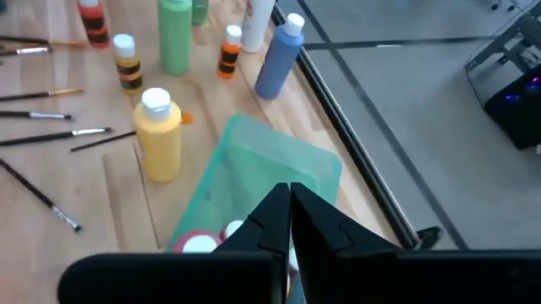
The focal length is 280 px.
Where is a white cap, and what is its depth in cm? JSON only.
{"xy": [122, 39], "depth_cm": 38.3}
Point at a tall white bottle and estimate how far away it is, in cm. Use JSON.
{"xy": [258, 13], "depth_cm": 51.0}
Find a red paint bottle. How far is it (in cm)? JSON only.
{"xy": [95, 29], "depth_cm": 45.5}
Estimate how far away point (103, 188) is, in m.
0.37
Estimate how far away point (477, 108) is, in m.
2.30
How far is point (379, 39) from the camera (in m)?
2.46
